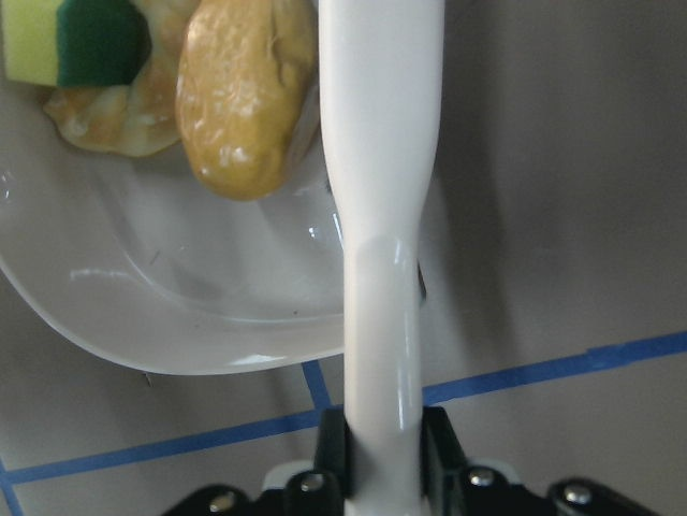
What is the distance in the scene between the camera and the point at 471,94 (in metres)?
0.23

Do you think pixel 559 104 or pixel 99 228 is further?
pixel 99 228

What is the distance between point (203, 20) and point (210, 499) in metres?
0.17

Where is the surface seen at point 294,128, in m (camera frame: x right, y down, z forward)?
(-0.020, -0.052, 0.197)

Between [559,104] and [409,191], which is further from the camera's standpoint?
[559,104]

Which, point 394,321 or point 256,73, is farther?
point 256,73

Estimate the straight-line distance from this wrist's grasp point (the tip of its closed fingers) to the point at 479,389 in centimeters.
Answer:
10.8

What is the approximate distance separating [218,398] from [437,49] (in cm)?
22.2

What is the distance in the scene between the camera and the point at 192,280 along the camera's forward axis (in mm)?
273

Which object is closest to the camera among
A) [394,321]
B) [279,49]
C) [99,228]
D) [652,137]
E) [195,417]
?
[394,321]

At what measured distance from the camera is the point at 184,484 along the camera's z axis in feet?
1.00

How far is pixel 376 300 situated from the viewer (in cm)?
14.9

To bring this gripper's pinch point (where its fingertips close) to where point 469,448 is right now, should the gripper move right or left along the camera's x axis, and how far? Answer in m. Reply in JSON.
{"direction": "right", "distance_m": 0.053}

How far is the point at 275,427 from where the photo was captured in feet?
0.93

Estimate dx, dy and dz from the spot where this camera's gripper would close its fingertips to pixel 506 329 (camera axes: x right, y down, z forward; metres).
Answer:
(0.067, -0.023, 0.085)

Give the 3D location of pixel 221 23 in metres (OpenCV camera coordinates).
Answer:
(-0.046, -0.088, 0.185)

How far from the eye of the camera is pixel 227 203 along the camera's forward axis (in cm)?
26.4

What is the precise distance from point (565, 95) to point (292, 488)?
198mm

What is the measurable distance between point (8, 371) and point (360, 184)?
11.42 inches

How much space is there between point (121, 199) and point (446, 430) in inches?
8.31

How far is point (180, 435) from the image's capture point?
0.30 meters

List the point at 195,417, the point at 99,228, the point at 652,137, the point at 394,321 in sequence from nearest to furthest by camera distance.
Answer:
the point at 394,321 → the point at 652,137 → the point at 99,228 → the point at 195,417

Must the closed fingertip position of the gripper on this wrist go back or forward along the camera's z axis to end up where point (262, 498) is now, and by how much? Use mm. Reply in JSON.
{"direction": "back", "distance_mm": 47}

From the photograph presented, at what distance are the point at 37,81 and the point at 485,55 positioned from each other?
193mm

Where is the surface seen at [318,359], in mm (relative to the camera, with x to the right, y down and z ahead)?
(-14, 54, 268)

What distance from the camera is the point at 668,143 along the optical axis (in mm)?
216

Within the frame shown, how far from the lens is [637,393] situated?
0.24m
